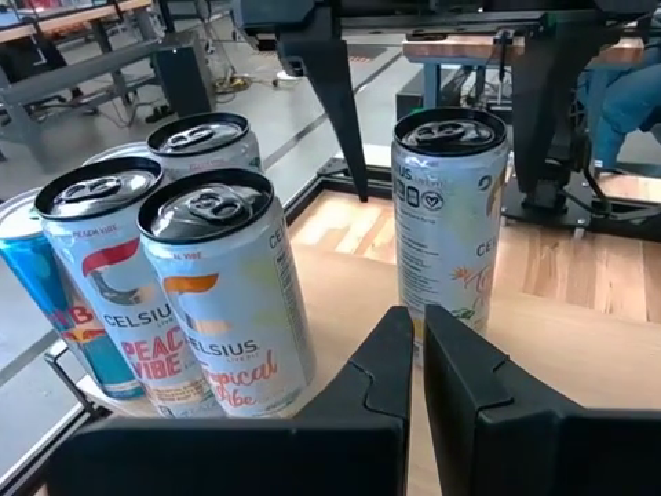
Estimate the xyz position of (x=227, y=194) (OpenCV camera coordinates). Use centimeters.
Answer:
(-4.2, -2.2, 18.9)

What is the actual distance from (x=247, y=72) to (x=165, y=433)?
15.908ft

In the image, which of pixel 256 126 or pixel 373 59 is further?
pixel 373 59

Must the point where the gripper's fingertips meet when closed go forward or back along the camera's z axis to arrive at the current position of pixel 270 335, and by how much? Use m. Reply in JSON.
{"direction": "forward", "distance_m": 0.087}

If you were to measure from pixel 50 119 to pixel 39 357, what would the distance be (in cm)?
215.4

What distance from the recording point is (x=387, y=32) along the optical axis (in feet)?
0.674

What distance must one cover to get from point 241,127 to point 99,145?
3.514 metres

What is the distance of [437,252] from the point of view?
0.229 m

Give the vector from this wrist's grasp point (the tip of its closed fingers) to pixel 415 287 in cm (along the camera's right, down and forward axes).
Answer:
(2.8, 0.2, 14.3)

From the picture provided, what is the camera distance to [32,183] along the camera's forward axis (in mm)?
3006

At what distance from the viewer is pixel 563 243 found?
589mm

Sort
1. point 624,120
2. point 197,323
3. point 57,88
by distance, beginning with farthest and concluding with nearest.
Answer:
point 57,88, point 624,120, point 197,323

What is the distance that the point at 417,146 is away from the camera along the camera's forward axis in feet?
0.664

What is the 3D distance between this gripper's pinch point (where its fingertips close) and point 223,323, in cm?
9.9

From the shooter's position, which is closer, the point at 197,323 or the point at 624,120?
the point at 197,323

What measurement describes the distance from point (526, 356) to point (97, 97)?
3951mm

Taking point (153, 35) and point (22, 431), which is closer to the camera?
point (22, 431)

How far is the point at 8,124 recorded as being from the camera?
3.213 m

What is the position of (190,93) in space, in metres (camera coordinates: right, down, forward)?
(-1.031, -1.153, 3.432)

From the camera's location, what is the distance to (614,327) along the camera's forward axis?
0.290 metres

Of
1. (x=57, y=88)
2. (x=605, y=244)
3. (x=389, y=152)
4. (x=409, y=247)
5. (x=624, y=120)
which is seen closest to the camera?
(x=409, y=247)

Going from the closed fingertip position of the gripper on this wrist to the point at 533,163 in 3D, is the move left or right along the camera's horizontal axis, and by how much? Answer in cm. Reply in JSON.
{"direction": "right", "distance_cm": 8.1}

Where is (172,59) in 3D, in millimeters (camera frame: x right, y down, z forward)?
(-1122, -1349, 3314)

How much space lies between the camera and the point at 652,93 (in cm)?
139.6

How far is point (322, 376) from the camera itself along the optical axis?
294 millimetres

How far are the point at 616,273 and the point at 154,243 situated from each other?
1.831 ft

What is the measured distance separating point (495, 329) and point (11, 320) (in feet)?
7.209
